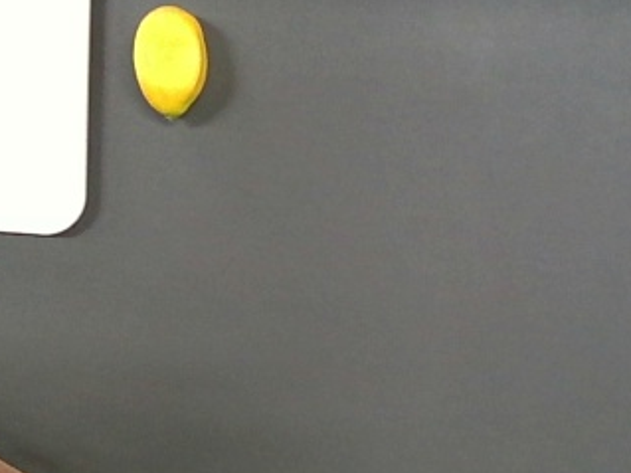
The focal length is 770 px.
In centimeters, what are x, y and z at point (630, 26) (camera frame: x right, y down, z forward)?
(25.8, -17.2, 60.7)

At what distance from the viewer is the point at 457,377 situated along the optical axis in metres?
0.65

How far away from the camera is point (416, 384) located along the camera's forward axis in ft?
2.15

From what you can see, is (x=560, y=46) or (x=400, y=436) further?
(x=400, y=436)

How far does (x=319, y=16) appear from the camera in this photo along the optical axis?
0.62 meters

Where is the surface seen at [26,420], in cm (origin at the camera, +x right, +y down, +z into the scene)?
(-25.3, 16.2, 68.5)

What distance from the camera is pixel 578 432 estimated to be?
2.135 ft

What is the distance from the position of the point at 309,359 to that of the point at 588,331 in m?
0.24

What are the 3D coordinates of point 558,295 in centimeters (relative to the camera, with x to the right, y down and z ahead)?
(20.8, 5.1, 63.8)

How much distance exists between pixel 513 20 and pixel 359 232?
21.5 cm

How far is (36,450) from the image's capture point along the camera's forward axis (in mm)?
688

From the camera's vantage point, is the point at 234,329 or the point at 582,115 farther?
the point at 234,329

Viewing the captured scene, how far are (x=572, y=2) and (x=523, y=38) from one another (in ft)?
0.16

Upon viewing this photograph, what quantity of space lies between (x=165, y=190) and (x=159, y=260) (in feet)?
0.20

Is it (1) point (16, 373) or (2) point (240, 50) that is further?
(1) point (16, 373)

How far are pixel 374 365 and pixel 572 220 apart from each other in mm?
208

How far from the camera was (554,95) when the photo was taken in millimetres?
618

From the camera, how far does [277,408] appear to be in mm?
667

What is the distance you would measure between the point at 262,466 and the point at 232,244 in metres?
0.20

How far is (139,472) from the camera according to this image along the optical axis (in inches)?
26.91

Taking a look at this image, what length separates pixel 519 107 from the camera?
0.62 m
